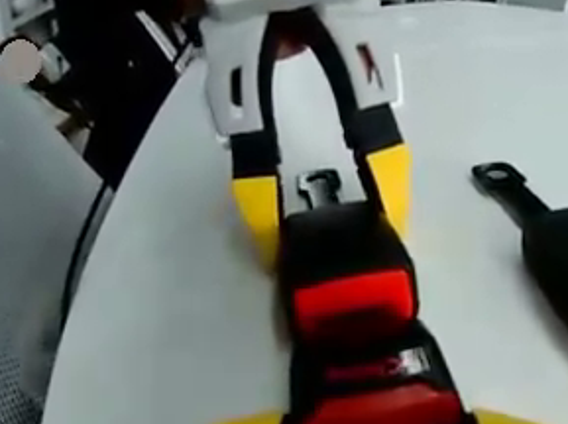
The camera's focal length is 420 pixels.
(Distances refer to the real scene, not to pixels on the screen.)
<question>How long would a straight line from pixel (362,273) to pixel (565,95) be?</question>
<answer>35.4 centimeters</answer>
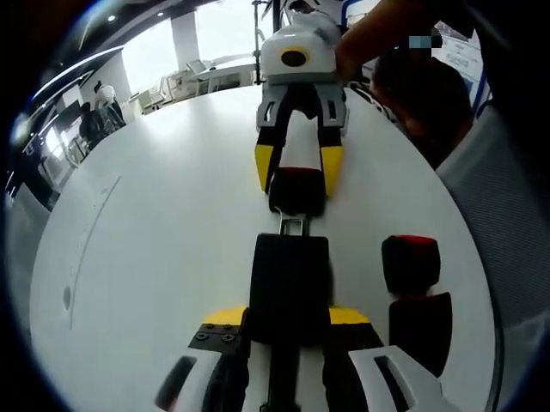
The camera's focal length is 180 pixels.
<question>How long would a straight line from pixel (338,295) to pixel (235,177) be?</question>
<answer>16.7 centimeters</answer>
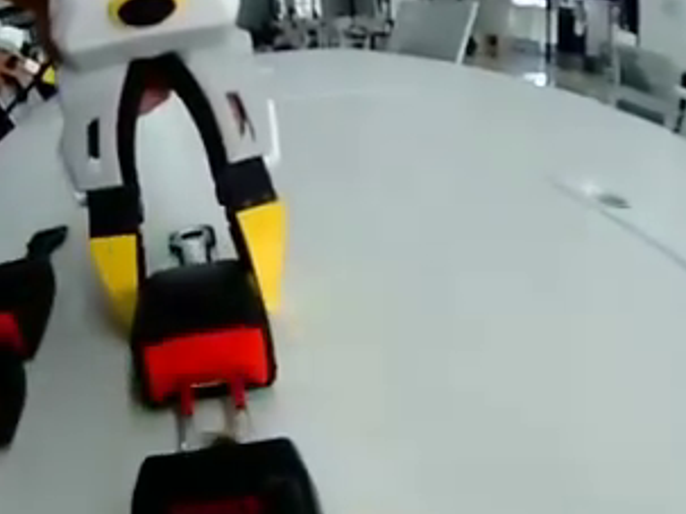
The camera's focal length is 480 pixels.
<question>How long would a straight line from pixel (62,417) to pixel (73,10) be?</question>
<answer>15.9 centimeters</answer>
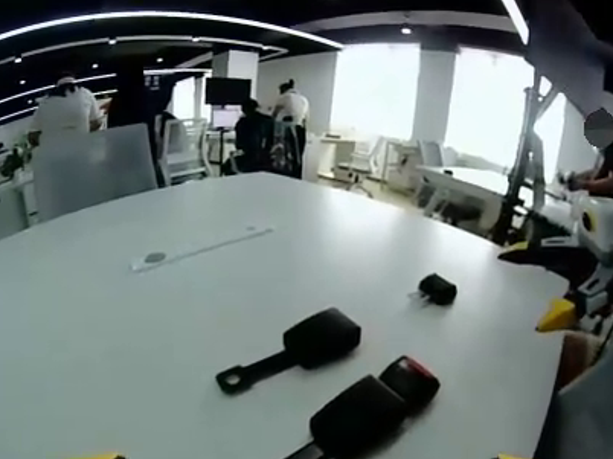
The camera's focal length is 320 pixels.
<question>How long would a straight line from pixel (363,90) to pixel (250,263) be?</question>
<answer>520.1 centimeters</answer>
